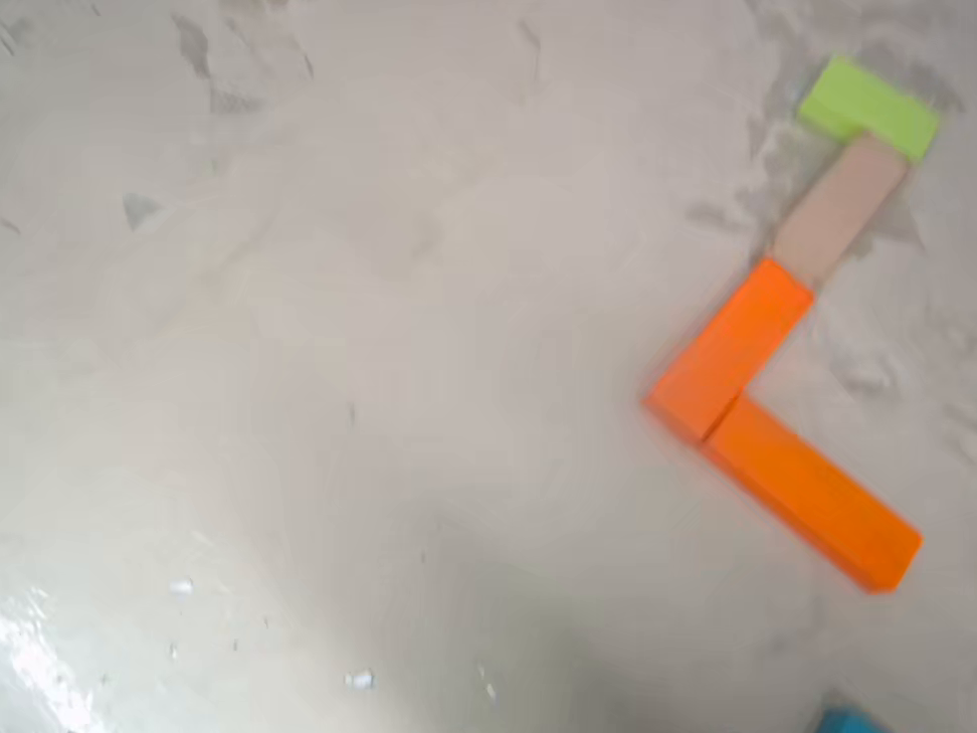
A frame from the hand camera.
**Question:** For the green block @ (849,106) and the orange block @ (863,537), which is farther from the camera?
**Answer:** the green block

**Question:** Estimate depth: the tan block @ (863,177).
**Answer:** 33.2 centimetres

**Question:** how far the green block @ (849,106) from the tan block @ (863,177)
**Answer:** 3.9 centimetres

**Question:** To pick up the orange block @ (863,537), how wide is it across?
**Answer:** 3.2 centimetres

